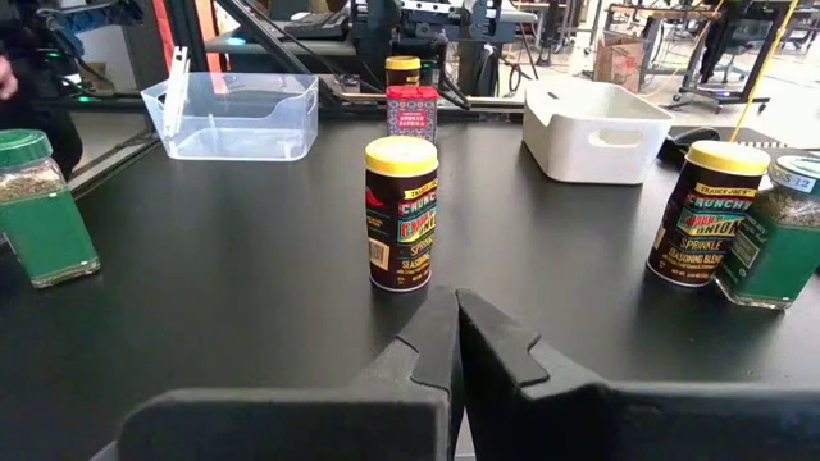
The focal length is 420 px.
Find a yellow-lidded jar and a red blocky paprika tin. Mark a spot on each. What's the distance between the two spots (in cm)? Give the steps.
Yellow-lidded jar: pixel (400, 155), depth ≈ 27.5 cm
Red blocky paprika tin: pixel (411, 100), depth ≈ 54.4 cm
Gap in the image plane ≈ 12.3 cm
Depth gap = 54.4 − 27.5 = 26.9 cm
Distance = √(gap in the image plane² + depth gap²) = √(12.3² + 26.9²) = 29.6 cm
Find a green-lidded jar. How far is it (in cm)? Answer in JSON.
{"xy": [41, 219], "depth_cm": 29.7}
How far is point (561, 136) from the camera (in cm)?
49.5
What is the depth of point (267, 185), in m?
0.494
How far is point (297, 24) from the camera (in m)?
1.049
